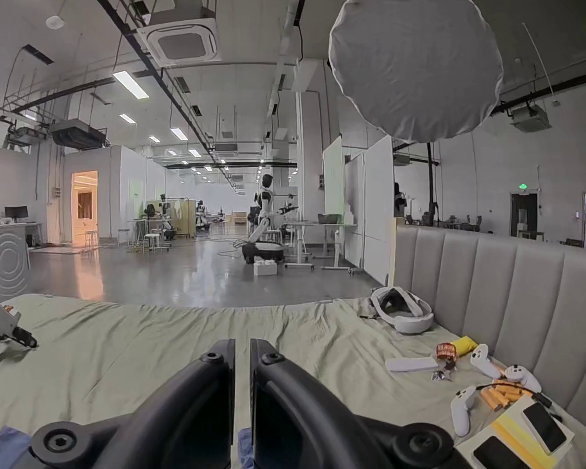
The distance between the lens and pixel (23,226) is 1.521 metres.
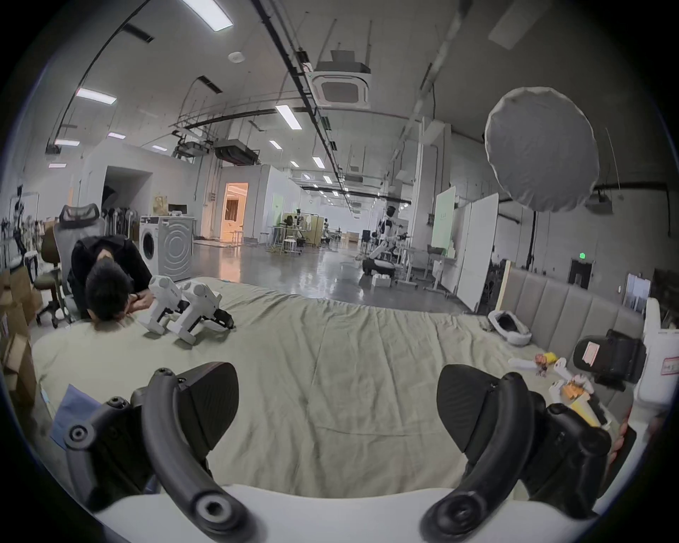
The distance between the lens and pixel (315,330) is 0.717 metres.
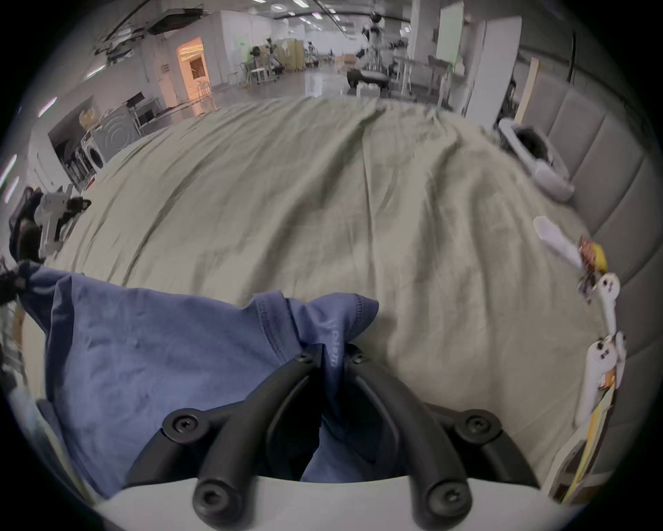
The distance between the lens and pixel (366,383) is 0.070 metres.
